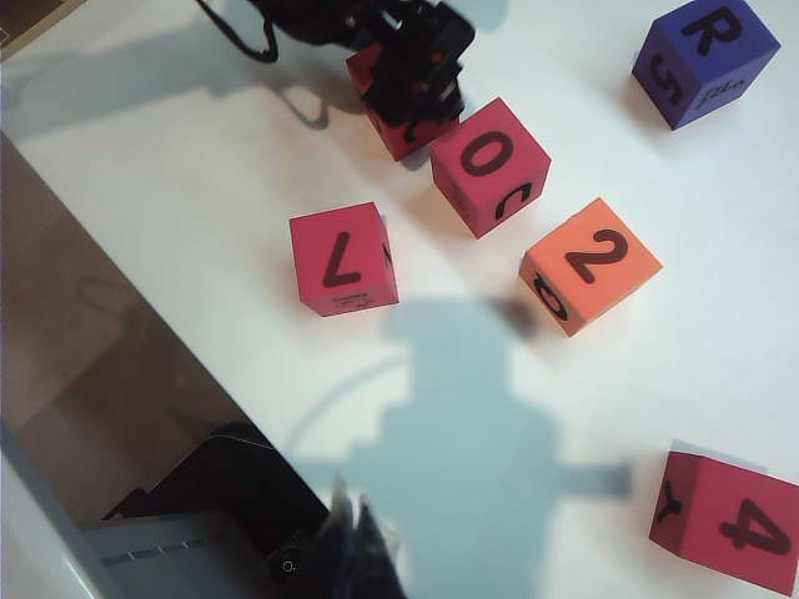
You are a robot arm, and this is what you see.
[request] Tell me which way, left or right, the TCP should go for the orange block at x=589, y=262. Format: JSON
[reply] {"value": "right"}
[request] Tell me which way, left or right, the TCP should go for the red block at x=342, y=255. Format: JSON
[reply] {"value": "left"}
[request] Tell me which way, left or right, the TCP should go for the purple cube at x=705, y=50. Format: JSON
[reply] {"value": "right"}
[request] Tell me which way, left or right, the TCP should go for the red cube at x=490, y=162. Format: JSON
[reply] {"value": "right"}
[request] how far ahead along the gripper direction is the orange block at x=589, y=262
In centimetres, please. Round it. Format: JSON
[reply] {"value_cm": 21}
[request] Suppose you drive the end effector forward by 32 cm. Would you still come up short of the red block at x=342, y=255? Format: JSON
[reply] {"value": false}
